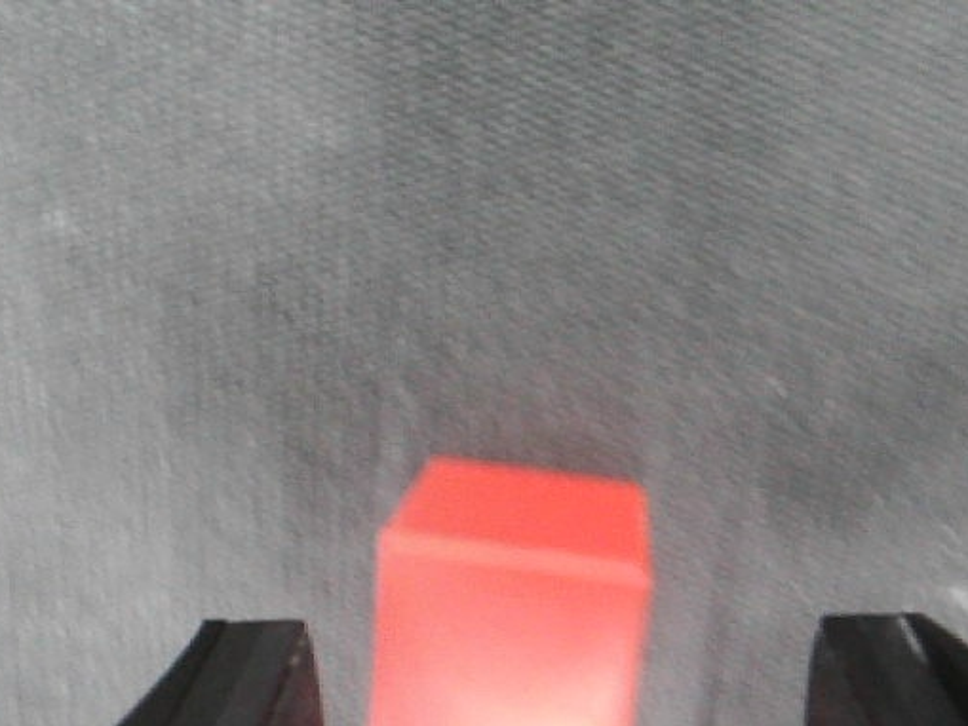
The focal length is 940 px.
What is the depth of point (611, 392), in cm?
13.5
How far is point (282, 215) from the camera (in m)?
0.131
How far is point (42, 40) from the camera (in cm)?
12.7
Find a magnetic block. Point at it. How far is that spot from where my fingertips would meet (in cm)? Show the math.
Where the fingertips would meet: at (552, 657), depth ≈ 12.0 cm
Magnetic block: at (516, 574), depth ≈ 11.2 cm
Forward = object depth − fingertip depth = 11.2 − 12.0 = -0.8 cm
Right of the fingertips ≈ -0.4 cm
Down from the fingertips ≈ -1.2 cm
Straight-line distance = √(forward² + right² + down²) = √((-0.8)² + (-0.4)² + (-1.2)²) = 1.5 cm
